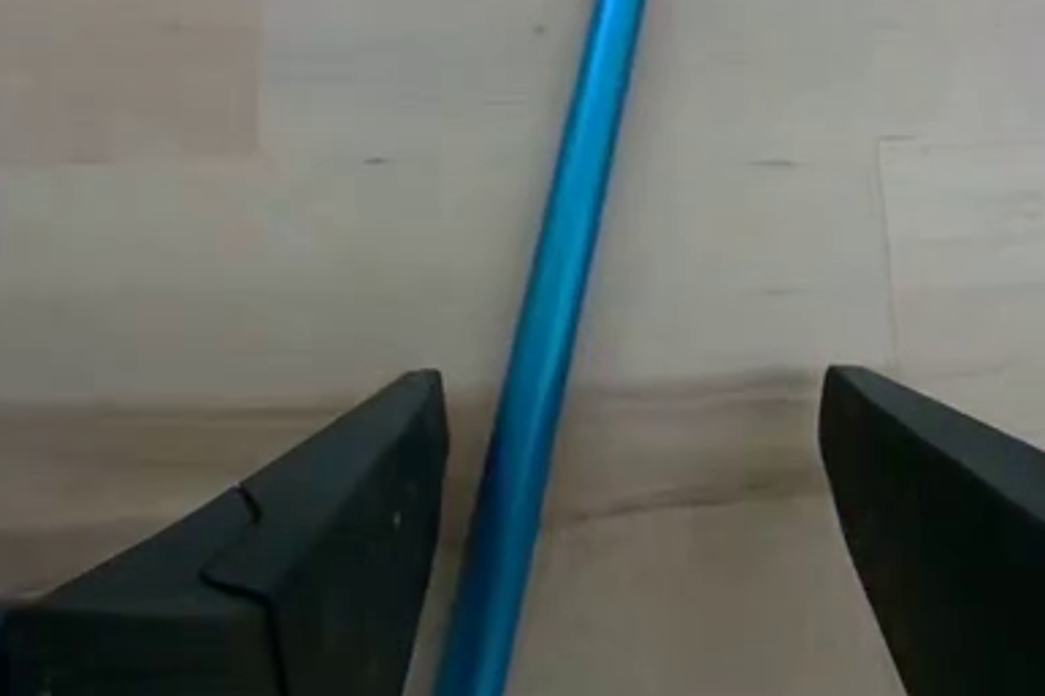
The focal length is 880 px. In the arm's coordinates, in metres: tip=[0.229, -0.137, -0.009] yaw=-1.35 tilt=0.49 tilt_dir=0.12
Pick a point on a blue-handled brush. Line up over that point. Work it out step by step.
Blue-handled brush: pixel (567, 223)
Where the gripper would land: (646, 423)
Error right in the image ≈ -0.012 m
Error up in the image ≈ 0.025 m
Image right, in the arm's axes = (cos(yaw), sin(yaw)) = (cos(-1.35), sin(-1.35)) = (0.219, -0.976)
Image up, in the arm's axes = (-sin(yaw), cos(yaw)) = (0.976, 0.219)
Move = error right × image right + error up × image up = -0.012 × (0.219, -0.976) + 0.025 × (0.976, 0.219) = (0.022, 0.017) m
Target = tip + move = (0.229, -0.137) + (0.022, 0.017) = (0.251, -0.120) m
Distance to move = √(0.022² + 0.017²) = 0.028 m
Lined up before the move (within 0.02 m)? 0.028 ≥ 0.02, so no
